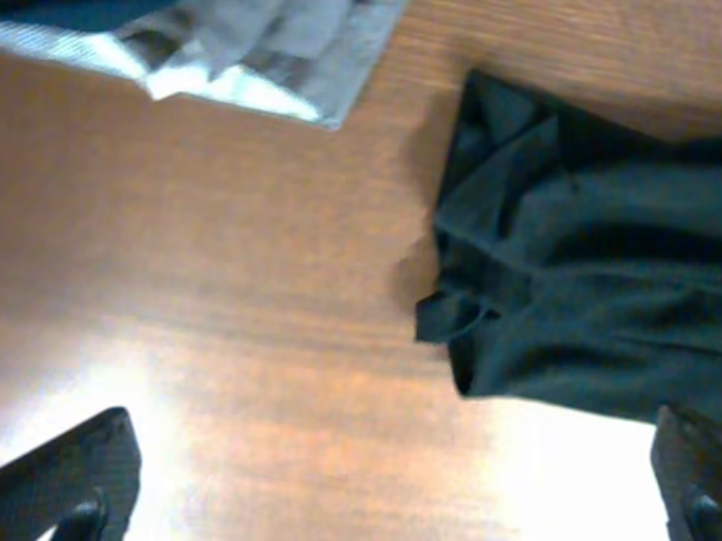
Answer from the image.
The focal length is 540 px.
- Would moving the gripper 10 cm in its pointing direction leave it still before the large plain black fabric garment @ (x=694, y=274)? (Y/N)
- Y
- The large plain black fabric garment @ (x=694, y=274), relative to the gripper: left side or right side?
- right
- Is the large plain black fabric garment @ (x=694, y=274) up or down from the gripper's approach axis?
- down
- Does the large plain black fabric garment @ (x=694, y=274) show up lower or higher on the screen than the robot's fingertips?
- higher
